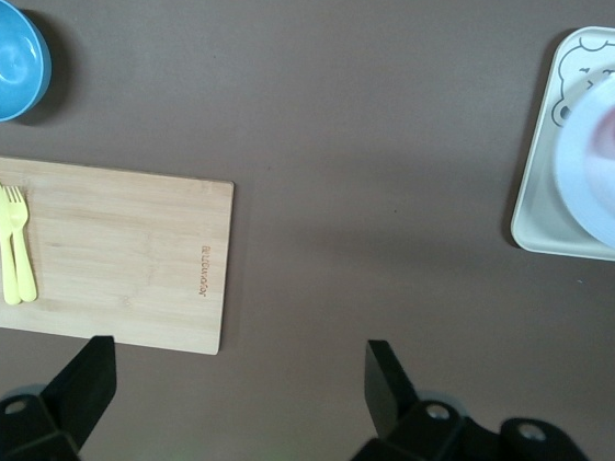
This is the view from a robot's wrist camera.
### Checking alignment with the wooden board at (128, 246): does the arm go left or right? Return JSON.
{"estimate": "left"}

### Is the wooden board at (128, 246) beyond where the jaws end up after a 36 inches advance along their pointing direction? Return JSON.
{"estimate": false}

